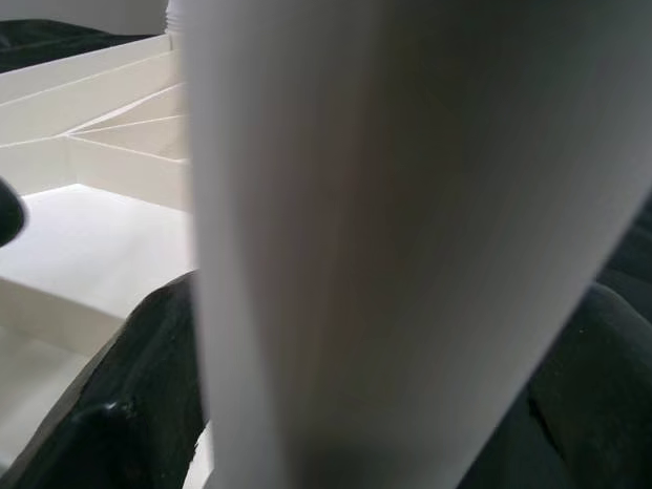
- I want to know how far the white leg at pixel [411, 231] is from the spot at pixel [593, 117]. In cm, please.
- 2.3 centimeters
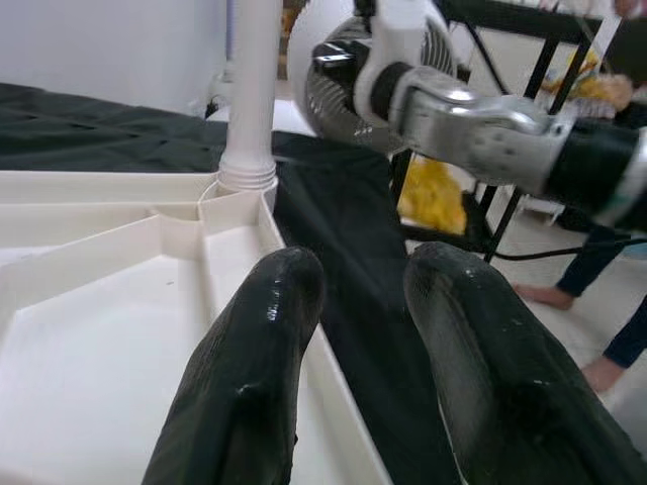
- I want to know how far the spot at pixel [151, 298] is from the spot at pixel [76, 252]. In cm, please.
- 5.3 centimeters
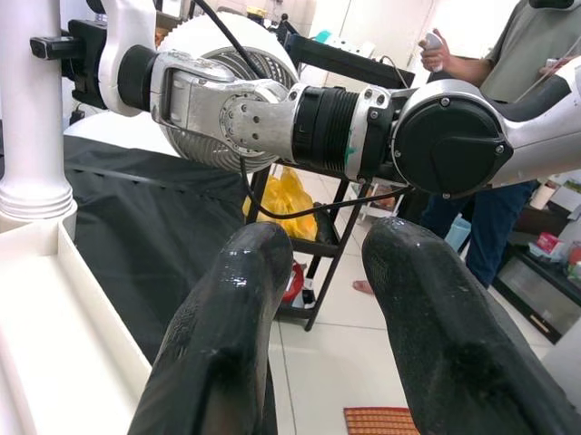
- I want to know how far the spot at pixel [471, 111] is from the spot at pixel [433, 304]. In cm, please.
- 19.2 centimeters
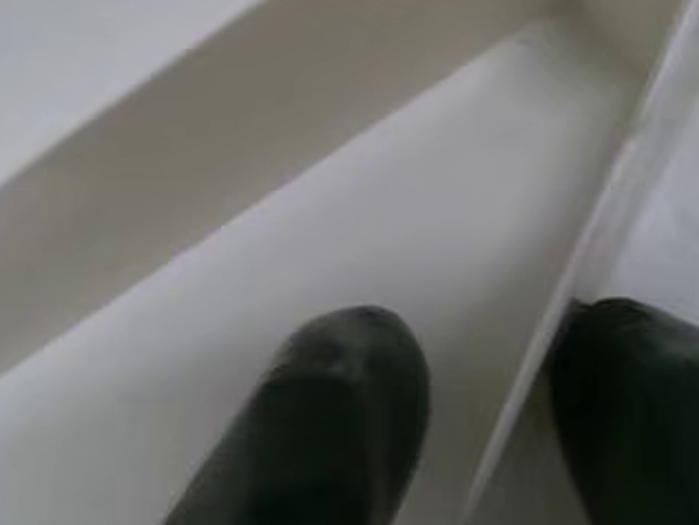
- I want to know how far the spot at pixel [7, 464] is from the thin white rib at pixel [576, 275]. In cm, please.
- 8.7 centimeters
